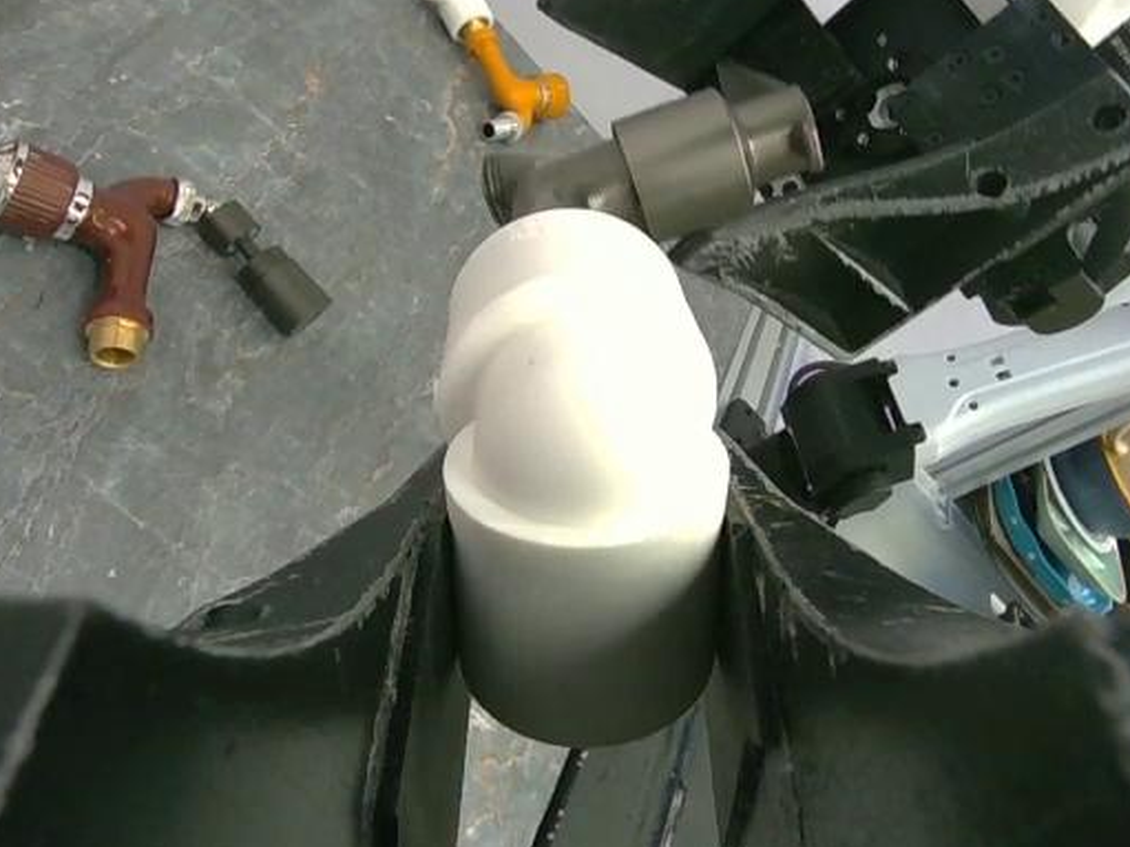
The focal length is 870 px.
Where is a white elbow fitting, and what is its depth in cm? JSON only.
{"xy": [576, 390], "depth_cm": 9.7}
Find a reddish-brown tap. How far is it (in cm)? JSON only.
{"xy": [36, 195], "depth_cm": 35.5}
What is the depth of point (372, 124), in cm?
58.5
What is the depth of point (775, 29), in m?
0.284
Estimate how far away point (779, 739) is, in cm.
7.7
